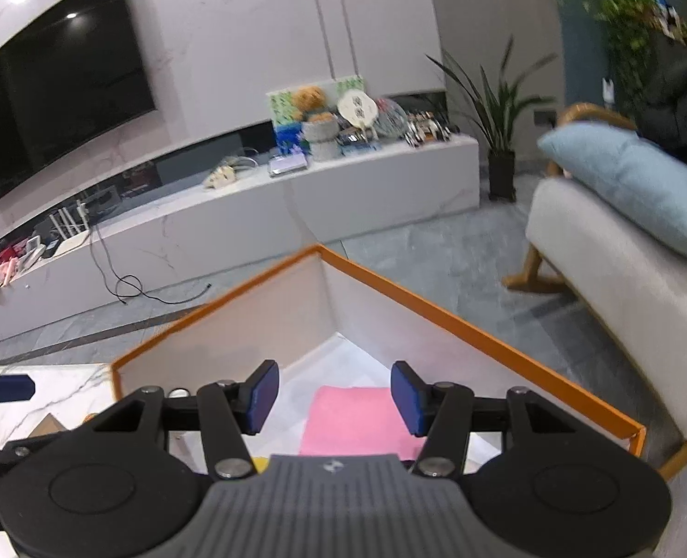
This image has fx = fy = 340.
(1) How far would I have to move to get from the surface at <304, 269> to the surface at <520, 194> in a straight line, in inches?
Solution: My estimate is 59.6 in.
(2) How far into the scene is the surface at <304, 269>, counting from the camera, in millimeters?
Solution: About 319 mm from the camera.
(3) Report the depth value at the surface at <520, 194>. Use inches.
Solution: Roughly 58.1 in from the viewpoint.
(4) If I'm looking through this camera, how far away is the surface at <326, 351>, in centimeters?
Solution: 36.6 cm or so.
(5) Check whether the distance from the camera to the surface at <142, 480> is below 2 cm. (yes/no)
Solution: no
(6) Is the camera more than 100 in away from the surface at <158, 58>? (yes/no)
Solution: no
